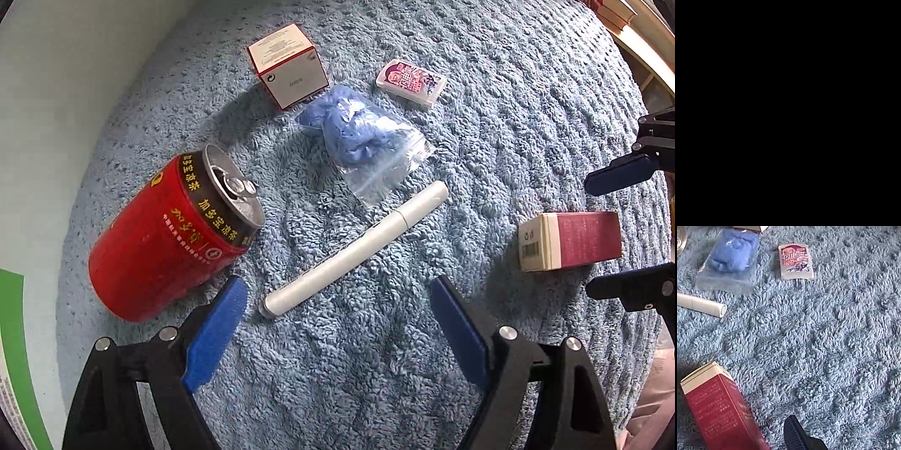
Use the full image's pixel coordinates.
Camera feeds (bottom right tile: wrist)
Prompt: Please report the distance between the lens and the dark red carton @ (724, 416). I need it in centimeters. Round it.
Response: 10 cm.

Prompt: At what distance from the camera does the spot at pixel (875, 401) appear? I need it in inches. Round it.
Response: 5 in.

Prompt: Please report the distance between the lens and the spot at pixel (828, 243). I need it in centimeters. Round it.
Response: 19 cm.

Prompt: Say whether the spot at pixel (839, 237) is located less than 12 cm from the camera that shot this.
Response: No.

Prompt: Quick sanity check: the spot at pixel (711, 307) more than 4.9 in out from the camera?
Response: Yes.

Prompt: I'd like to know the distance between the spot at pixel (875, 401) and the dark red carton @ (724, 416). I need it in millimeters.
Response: 103 mm.

